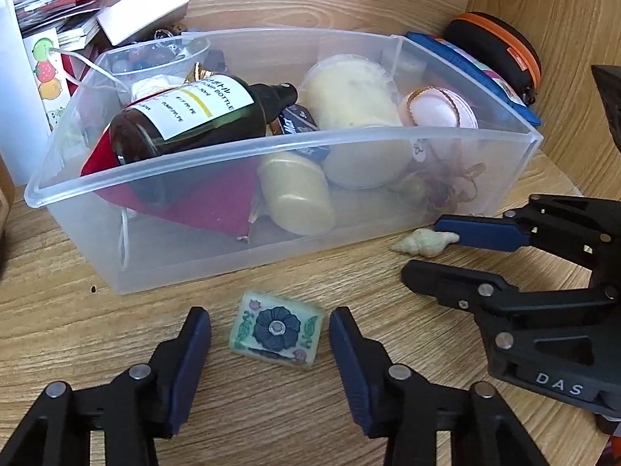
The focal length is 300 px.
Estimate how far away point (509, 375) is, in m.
0.069
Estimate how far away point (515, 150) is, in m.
0.121
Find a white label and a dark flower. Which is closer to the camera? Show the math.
White label: at (178, 110), depth ≈ 8.9 cm
Dark flower: at (277, 327), depth ≈ 11.5 cm
Depths: 8.9 < 11.5
Closer: white label
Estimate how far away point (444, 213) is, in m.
0.160
